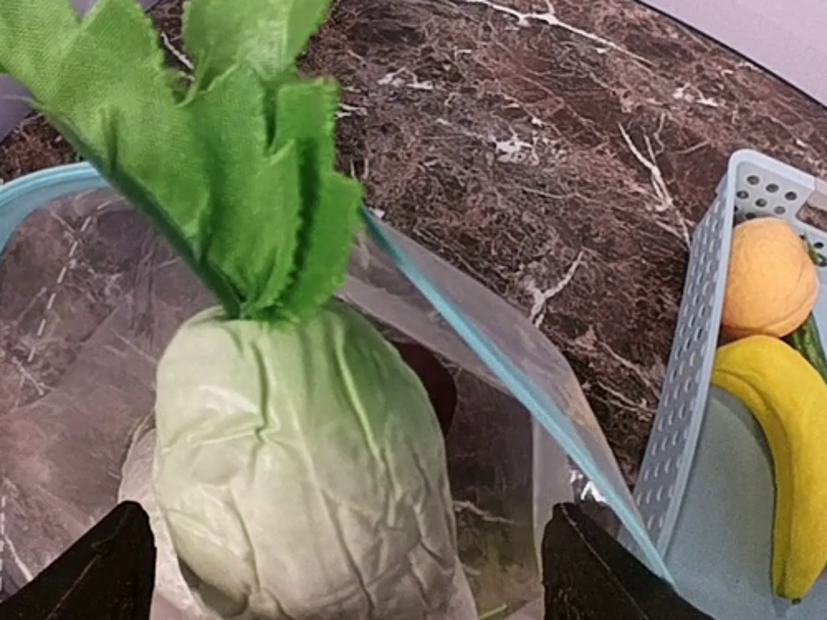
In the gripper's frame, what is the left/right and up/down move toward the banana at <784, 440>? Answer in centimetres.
24.4 cm to the right, 11.2 cm down
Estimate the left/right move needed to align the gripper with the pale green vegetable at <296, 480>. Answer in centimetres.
0.7 cm to the left
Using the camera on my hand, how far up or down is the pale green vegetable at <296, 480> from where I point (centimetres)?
2.8 cm up
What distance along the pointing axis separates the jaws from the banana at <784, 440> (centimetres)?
10.9 cm
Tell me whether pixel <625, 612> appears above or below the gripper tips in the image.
below
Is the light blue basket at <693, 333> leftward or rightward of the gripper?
right
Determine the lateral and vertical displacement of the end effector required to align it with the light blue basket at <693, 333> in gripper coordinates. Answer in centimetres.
19.1 cm to the right, 7.1 cm down
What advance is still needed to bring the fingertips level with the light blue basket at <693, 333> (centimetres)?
16.5 cm
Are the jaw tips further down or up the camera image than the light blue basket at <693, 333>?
down
